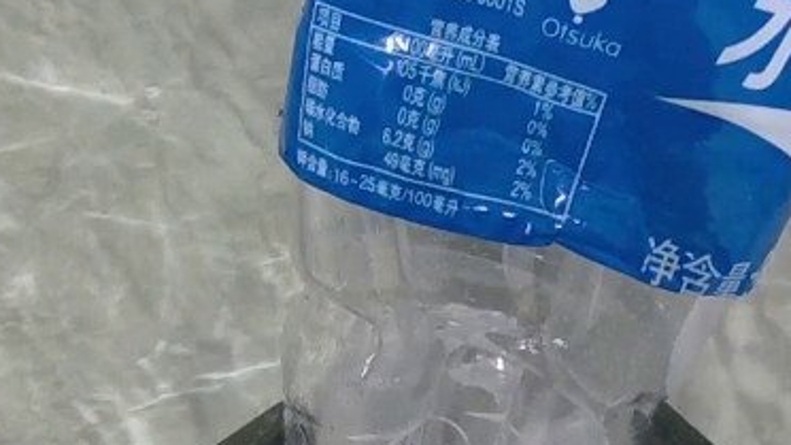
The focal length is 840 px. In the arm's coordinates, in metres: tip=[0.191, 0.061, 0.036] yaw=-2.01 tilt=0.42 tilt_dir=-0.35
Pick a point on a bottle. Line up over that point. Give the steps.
Bottle: pixel (592, 26)
Going straight down, the gripper lands at: (470, 418)
Gap right in the image ≈ 0.017 m
Gap up in the image ≈ 0.070 m
Image right, in the arm's axes = (cos(yaw), sin(yaw)) = (cos(-2.01), sin(-2.01)) = (-0.425, -0.905)
Image up, in the arm's axes = (-sin(yaw), cos(yaw)) = (0.905, -0.425)
Move = gap right × image right + gap up × image up = 0.017 × (-0.425, -0.905) + 0.070 × (0.905, -0.425) = (0.056, -0.045) m
Target = tip + move = (0.191, 0.061) + (0.056, -0.045) = (0.247, 0.016) m
Distance to move = √(0.056² + (-0.045)²) = 0.072 m
Lined up before moving (within 0.02 m)? 0.072 ≥ 0.02, so no
